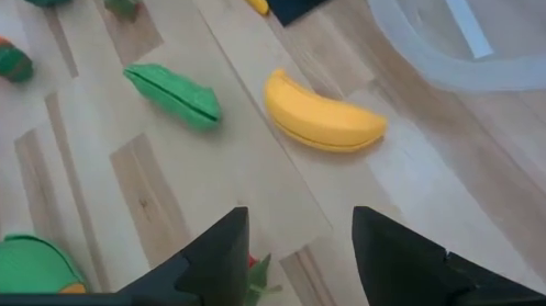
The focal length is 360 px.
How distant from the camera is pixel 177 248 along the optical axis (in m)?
0.270

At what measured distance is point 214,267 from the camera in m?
0.067

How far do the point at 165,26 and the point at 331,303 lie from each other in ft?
0.930

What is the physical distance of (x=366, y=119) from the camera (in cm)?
24.1

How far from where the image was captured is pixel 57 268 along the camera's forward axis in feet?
0.828

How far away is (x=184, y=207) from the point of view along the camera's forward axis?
0.915 ft

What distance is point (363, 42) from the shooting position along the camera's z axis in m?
0.288

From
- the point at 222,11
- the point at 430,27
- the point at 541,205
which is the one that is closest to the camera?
the point at 541,205

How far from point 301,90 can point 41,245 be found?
228mm

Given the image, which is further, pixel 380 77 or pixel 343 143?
pixel 380 77

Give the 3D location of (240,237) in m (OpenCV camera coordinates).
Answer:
(-0.008, 0.020, 0.084)

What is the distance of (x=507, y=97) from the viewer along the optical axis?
24.9cm

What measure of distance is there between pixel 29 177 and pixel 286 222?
0.245 metres

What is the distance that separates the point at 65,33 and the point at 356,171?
1.090 feet

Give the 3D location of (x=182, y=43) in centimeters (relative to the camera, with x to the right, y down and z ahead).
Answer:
(-8.3, -10.1, 33.1)

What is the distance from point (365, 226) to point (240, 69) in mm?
238

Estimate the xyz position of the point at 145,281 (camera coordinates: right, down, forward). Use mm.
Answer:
(-22, 23, 62)

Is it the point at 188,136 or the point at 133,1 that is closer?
the point at 188,136

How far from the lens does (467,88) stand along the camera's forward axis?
21.7 centimetres

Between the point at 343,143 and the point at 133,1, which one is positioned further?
the point at 133,1

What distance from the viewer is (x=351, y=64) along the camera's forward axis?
284 millimetres

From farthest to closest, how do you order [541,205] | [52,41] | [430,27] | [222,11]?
[52,41]
[222,11]
[430,27]
[541,205]

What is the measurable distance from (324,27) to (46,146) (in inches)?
10.83
